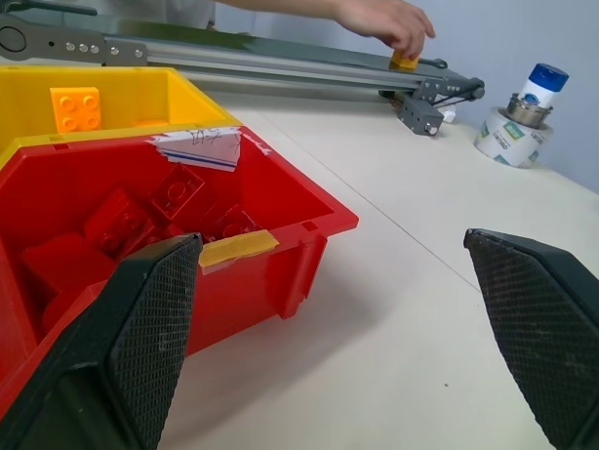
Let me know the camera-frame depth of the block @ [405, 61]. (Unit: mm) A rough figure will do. 621
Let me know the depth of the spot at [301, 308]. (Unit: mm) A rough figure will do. 251
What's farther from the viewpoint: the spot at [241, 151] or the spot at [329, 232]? spot at [241, 151]
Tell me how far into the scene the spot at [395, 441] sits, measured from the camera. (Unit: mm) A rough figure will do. 192
